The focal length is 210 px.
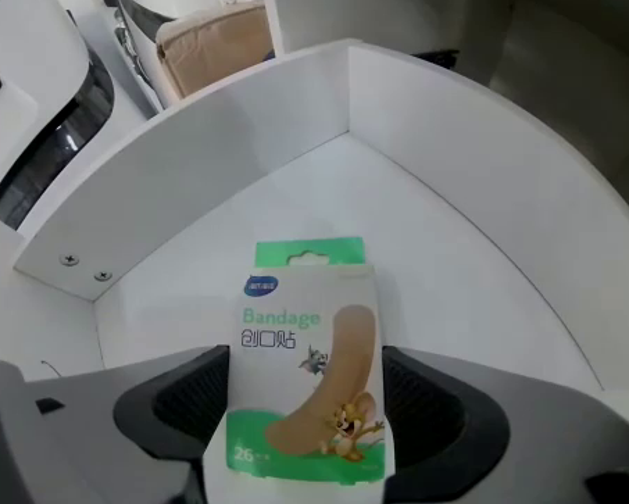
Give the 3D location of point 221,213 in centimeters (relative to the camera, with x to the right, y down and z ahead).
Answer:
(-7.3, -3.0, 15.5)

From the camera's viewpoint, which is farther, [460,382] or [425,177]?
[425,177]

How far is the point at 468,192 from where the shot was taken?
10.6 cm

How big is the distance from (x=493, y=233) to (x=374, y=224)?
79mm

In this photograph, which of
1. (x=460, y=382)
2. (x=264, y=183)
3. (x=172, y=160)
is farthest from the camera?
(x=264, y=183)

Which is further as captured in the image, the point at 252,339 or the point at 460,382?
the point at 252,339

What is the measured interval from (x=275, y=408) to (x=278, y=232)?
10.8cm

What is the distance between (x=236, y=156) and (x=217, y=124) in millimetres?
26

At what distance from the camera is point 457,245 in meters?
0.136

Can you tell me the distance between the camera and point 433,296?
127 mm

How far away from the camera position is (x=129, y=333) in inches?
4.61

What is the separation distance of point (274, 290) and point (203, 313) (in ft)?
0.204

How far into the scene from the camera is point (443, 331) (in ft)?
0.381

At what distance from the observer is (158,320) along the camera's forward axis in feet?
0.398

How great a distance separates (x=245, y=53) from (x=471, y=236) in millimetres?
272

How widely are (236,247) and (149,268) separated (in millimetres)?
75

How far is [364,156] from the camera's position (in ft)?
0.541

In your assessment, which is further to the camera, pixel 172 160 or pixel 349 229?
pixel 349 229

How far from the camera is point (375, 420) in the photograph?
7.1 centimetres

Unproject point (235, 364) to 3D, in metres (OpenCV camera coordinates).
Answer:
(-0.035, 0.050, 0.084)

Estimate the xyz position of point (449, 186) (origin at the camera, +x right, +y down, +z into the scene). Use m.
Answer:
(0.085, -0.040, 0.116)

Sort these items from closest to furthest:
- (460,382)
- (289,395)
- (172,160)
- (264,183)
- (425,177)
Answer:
(460,382) → (289,395) → (172,160) → (425,177) → (264,183)

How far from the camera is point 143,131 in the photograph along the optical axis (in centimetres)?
8.3
